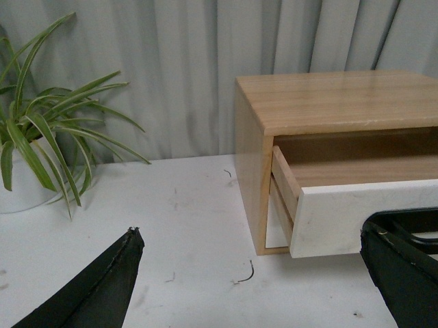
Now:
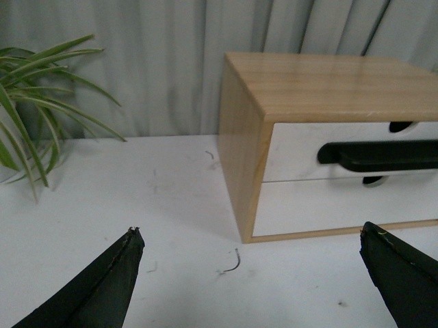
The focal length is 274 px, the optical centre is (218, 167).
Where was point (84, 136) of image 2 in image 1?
[113, 160]
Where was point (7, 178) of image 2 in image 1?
[47, 199]
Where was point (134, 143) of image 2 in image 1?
[157, 165]
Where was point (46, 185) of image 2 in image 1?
[79, 205]
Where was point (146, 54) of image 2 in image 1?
[166, 84]
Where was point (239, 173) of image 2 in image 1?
[251, 187]
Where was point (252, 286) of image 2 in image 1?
[265, 296]
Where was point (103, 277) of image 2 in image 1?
on the gripper
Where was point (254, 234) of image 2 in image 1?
[267, 246]
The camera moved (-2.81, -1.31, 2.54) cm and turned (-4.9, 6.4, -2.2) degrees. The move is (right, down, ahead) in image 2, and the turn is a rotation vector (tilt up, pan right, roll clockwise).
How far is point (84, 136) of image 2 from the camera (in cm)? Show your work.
In image 1: (113, 160)
Lens distortion: small
Corrected for the turn = (113, 160) rotated by (4.9, -6.4, 2.2) degrees = (76, 131)
Disparity in x = 76 - 84 = -8 px, too small to triangulate
Estimated depth ≈ 59.5 cm
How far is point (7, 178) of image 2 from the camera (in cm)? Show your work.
In image 1: (47, 199)
Lens distortion: small
Corrected for the turn = (47, 199) rotated by (4.9, -6.4, 2.2) degrees = (1, 169)
Disparity in y = 169 - 178 = -9 px, too small to triangulate
Estimated depth ≈ 46.9 cm
